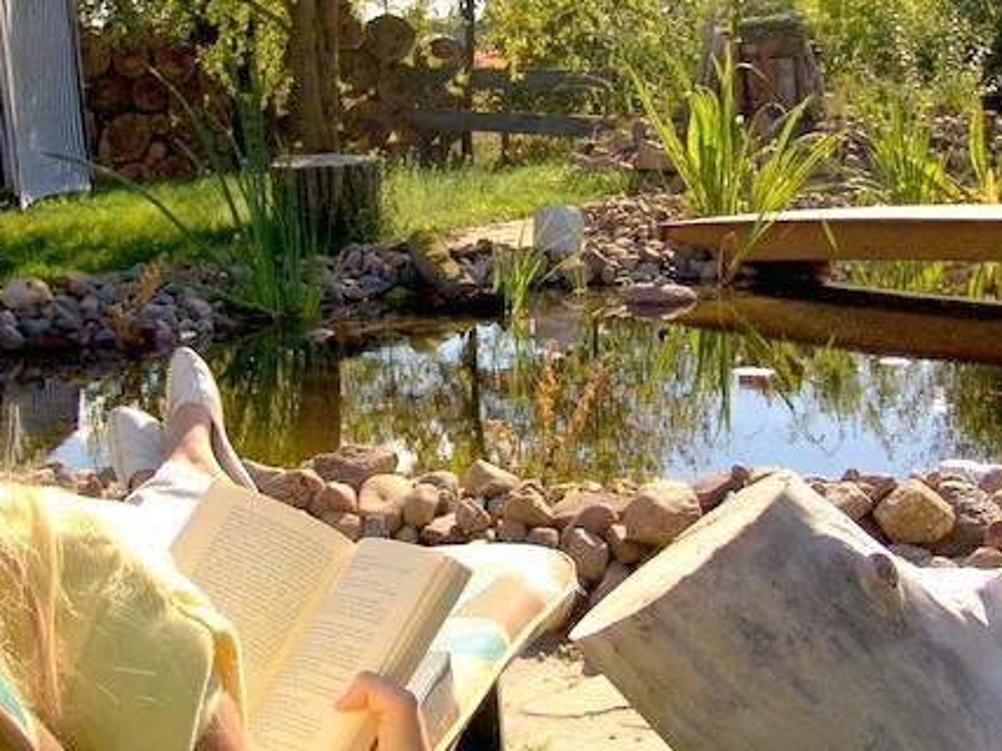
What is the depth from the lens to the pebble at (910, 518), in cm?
326.2
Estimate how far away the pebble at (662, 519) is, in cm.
327.9
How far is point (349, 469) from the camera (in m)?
3.855
